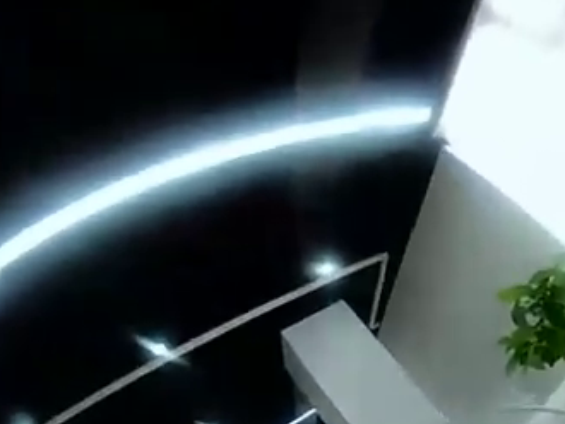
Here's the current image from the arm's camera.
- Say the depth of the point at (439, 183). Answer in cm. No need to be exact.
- approximately 269 centimetres
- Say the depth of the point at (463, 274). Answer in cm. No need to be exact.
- approximately 267 centimetres
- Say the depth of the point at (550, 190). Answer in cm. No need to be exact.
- approximately 180 centimetres
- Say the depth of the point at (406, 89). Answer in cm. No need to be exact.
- approximately 240 centimetres
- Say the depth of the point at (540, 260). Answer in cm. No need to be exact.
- approximately 195 centimetres
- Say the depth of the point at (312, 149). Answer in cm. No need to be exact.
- approximately 247 centimetres
